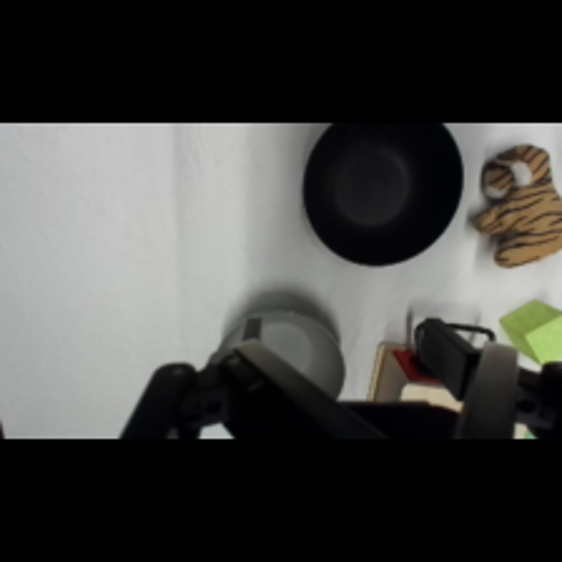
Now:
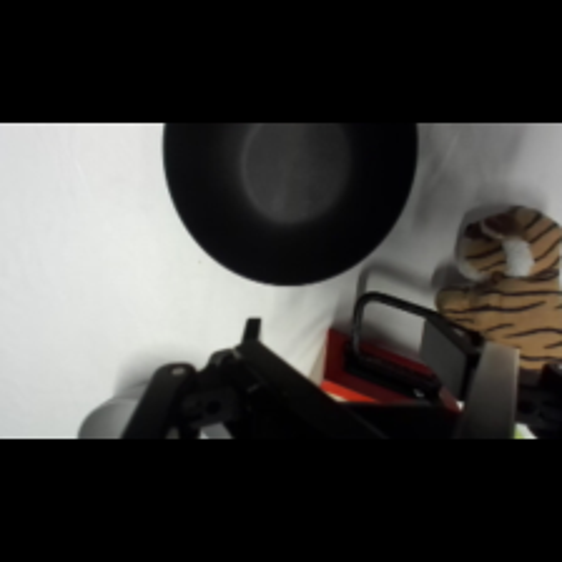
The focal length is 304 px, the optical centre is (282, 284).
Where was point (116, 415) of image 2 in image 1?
[235, 341]
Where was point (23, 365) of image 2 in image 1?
[139, 318]
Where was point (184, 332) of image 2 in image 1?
[287, 266]
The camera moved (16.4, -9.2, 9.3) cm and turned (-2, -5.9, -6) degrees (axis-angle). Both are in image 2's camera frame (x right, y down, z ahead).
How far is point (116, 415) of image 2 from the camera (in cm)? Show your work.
Same point in image 1: (235, 341)
Lens distortion: small
With the camera's turn undone = (235, 341) rotated by (2, 5.9, 6) degrees = (262, 326)
Shift in x = 262 − 116 = 146 px
Pixels from centre = 262 − 282 = -20 px
Depth = (focal length × move right − pixels from centre × move ahead) ÷ shift = (304 × 16.4 − (-20) × 9.3) ÷ 146 = (4985.6 − (-186)) ÷ 146 = 5171.6 ÷ 146 = 35.4 cm
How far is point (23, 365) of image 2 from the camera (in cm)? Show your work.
Same point in image 1: (139, 318)
Lens distortion: small
With the camera's turn undone = (139, 318) rotated by (2, 5.9, 6) degrees = (174, 293)
Shift in x = 174 − 23 = 151 px
Pixels from centre = 174 − 282 = -108 px
Depth = (focal length × move right − pixels from centre × move ahead) ÷ shift = (304 × 16.4 − (-108) × 9.3) ÷ 151 = (4985.6 − (-1004.4)) ÷ 151 = 5990 ÷ 151 = 39.7 cm
